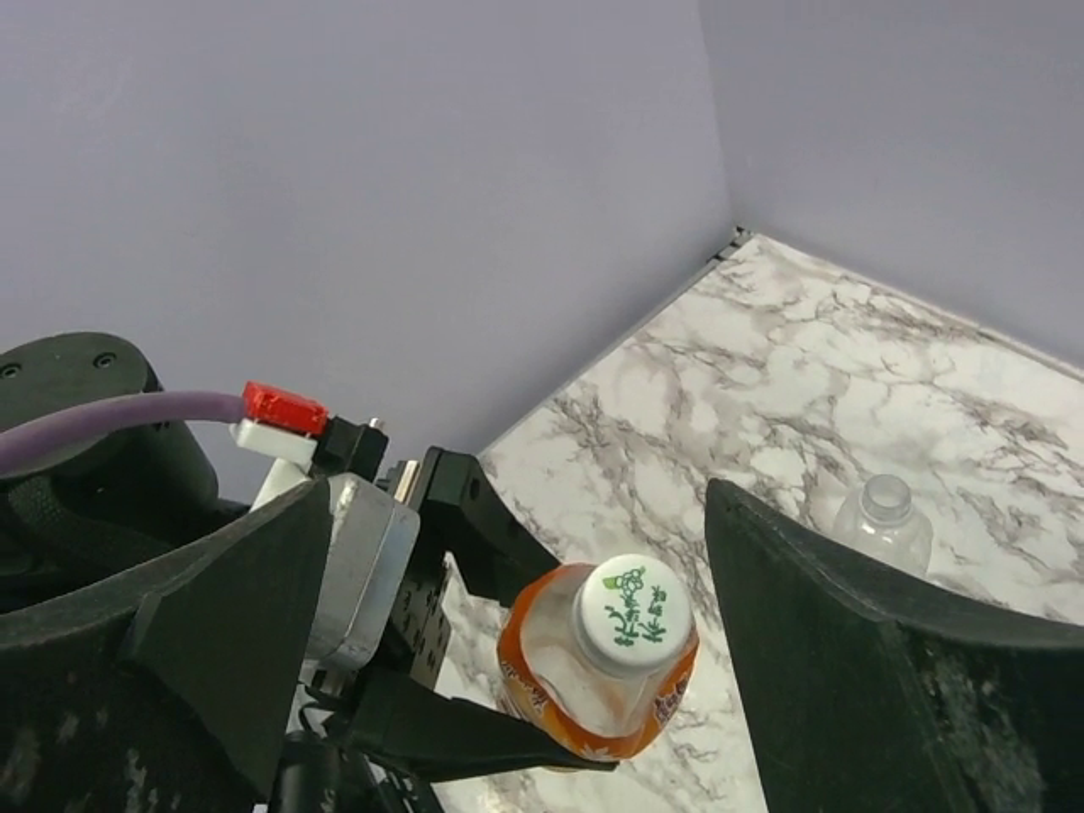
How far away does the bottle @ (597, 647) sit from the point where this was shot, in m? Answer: Approximately 0.17 metres.
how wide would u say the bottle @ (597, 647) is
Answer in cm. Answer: Roughly 6 centimetres.
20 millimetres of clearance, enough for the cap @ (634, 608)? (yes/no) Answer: No
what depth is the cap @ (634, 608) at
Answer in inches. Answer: That's 7 inches.
